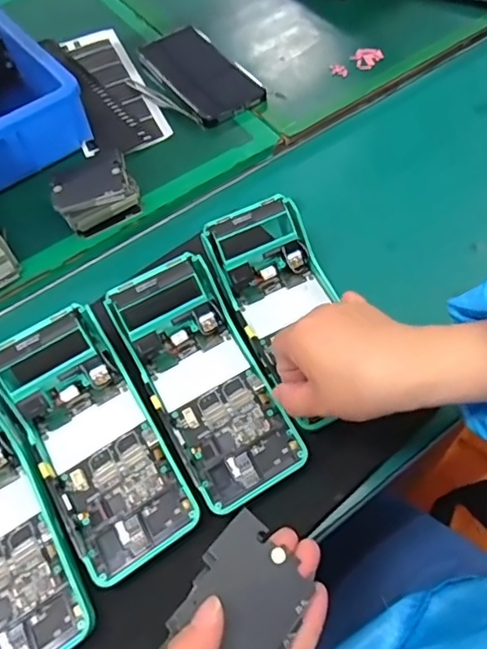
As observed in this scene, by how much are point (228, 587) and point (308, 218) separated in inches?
15.43

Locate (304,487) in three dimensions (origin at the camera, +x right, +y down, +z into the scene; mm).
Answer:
(40, 105, 375)

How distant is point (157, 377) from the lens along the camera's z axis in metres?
0.43

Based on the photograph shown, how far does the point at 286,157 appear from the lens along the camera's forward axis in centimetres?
58.6

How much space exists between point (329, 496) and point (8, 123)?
16.37 inches

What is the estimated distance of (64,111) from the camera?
1.709 feet

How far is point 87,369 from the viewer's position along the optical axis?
405mm

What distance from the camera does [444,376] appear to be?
11.84 inches

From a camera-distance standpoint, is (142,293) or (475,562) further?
(475,562)

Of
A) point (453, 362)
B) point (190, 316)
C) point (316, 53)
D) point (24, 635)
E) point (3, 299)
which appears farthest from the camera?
point (316, 53)

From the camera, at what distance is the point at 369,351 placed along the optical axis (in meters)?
0.32

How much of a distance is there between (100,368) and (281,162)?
30.8cm

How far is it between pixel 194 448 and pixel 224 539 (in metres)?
0.08

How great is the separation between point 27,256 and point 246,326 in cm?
21.7

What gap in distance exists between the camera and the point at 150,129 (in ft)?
1.87

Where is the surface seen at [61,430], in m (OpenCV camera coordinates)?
(-0.128, 0.073, 0.416)

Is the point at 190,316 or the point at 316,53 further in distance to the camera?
the point at 316,53

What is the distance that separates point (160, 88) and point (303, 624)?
0.54 m

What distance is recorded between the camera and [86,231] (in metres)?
0.51

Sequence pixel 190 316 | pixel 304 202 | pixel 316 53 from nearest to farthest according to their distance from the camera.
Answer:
pixel 190 316, pixel 304 202, pixel 316 53

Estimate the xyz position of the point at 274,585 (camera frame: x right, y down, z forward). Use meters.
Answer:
(0.017, 0.138, 0.315)

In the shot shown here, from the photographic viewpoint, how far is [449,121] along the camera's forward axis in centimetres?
55.5

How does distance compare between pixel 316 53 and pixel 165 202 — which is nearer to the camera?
pixel 165 202
